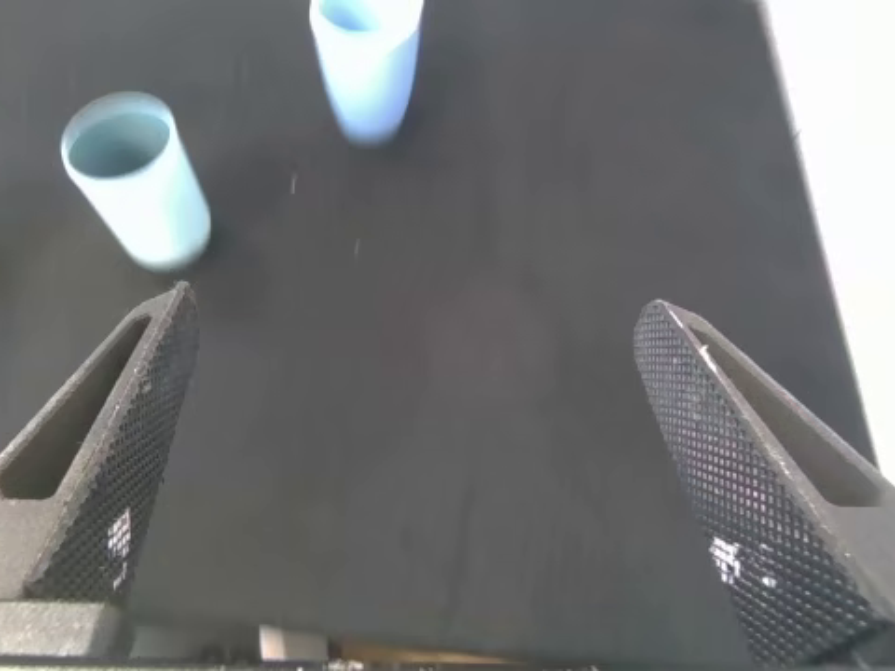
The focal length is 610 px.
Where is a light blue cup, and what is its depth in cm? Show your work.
Position in the image: (360, 92)
Edges: (321, 72), (414, 72)
Apparent span = 414 - 321 = 93 px
Real span ≈ 6.9 cm
Distance = focal length * real span / apparent span = 610 * 6.9 / 93 = 45.3 cm
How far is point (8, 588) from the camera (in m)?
0.067
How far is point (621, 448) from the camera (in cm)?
38.0
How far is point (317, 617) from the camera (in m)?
0.347
